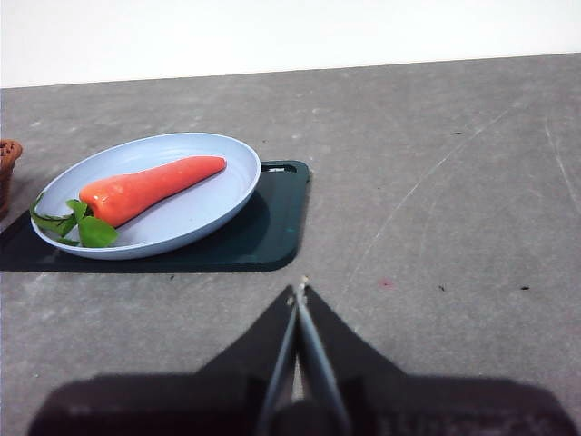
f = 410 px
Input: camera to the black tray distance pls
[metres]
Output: 0.335
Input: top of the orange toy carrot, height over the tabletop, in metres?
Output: 0.048
